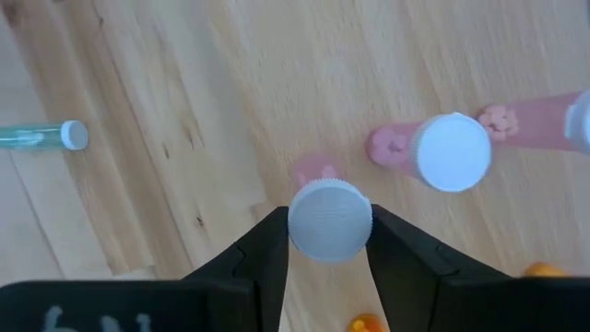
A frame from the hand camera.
If the arm must stay on the far side of the pink bottle at x=544, y=123 from the white cap at x=330, y=210, which side of the pink bottle at x=544, y=123 should it be on, left or right?
Options: left | right
right
Someone behind the camera has a finger on the white cap at x=330, y=210. Should I tell them to slide it right or left to reach the pink bottle at x=544, y=123?
Options: right | left
right
